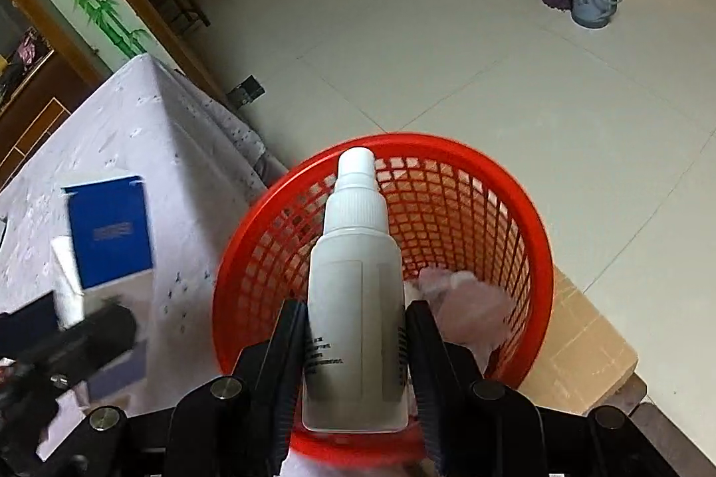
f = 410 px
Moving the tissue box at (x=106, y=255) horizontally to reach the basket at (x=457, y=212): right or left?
right
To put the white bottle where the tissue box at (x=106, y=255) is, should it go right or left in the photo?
left
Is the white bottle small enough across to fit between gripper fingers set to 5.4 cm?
yes
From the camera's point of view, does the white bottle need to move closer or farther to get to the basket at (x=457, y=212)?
farther
